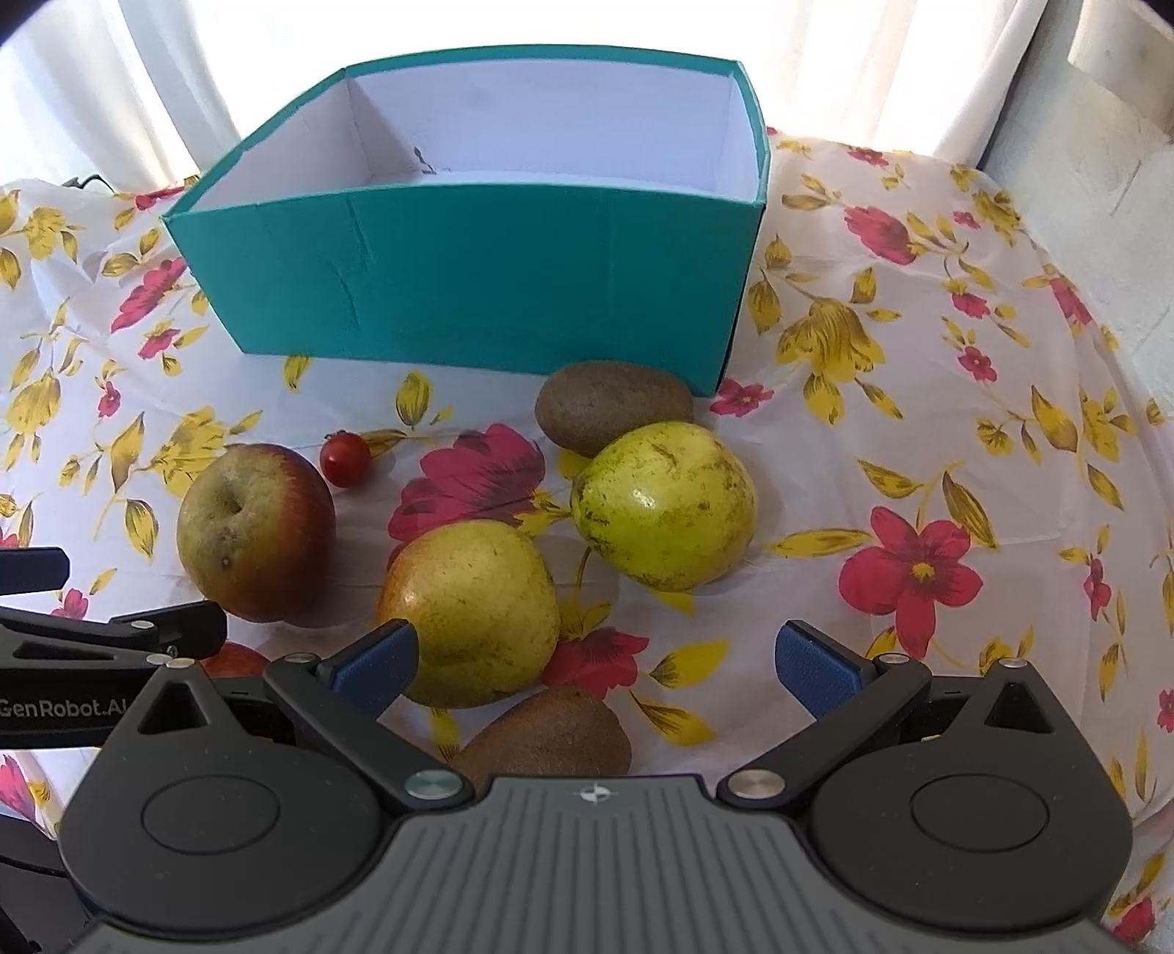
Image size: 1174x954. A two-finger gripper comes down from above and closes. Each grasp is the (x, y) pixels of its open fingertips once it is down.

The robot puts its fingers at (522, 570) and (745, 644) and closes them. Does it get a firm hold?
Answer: No

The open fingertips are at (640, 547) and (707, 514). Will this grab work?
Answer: No

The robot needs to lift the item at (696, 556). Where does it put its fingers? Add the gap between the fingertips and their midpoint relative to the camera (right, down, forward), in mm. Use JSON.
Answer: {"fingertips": [[547, 485], [778, 551]], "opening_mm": 90, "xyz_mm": [25, 9, 200]}

